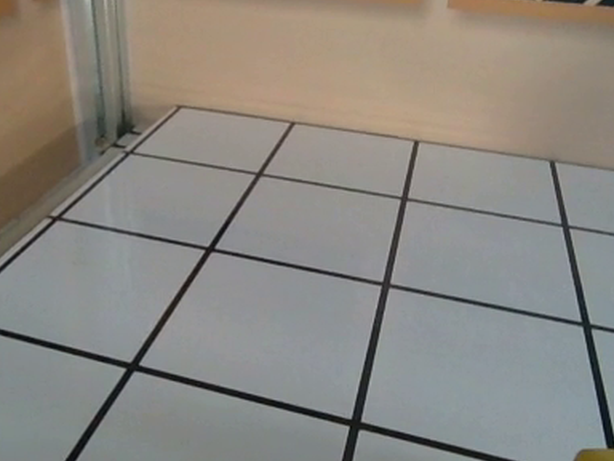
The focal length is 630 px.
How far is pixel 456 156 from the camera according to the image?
1.650 ft

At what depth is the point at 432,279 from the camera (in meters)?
0.361

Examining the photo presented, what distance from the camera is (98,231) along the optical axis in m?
0.376

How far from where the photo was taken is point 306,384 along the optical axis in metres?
0.282

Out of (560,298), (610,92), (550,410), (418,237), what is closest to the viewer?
(550,410)

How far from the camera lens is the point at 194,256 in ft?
1.183

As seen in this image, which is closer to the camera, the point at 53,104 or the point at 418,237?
the point at 418,237

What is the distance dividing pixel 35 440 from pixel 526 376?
21.8 cm

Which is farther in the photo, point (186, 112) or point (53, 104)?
point (186, 112)

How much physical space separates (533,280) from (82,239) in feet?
0.855

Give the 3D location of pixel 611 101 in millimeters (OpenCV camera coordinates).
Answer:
(215, -91, 473)

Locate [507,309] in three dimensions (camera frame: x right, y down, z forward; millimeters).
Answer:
(104, 42, 342)

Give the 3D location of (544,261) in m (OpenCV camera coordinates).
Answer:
(0.138, 0.019, 0.385)

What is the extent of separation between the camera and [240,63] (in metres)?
0.516

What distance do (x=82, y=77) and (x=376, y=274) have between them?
30.4cm

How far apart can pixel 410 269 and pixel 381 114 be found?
185 mm

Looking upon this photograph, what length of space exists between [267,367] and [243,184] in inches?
7.06

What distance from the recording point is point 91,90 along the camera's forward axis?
0.511m

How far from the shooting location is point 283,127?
20.83 inches

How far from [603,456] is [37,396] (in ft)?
0.771

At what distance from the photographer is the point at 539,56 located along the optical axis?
0.468 metres

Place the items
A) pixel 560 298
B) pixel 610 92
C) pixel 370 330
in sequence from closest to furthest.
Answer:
pixel 370 330 → pixel 560 298 → pixel 610 92
